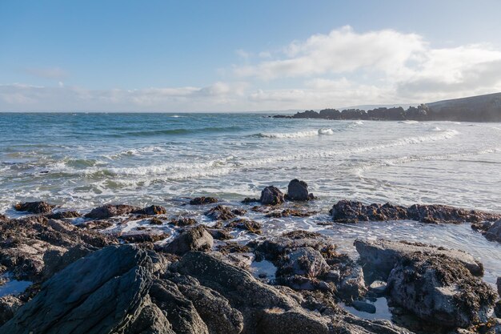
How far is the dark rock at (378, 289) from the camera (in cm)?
578.9
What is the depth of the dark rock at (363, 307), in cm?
524.0
